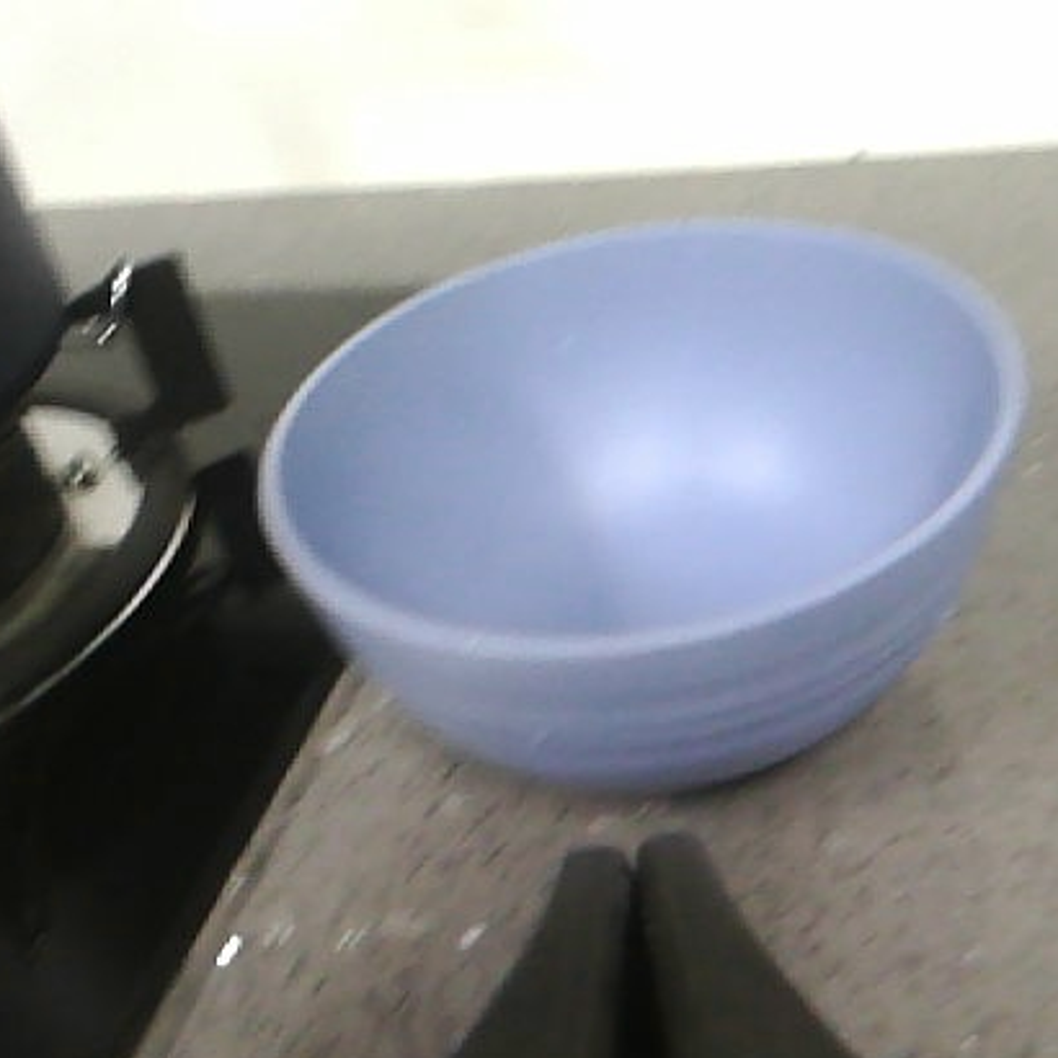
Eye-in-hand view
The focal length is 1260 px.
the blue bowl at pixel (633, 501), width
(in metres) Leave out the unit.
0.130

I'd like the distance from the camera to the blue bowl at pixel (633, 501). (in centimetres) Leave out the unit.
31.8

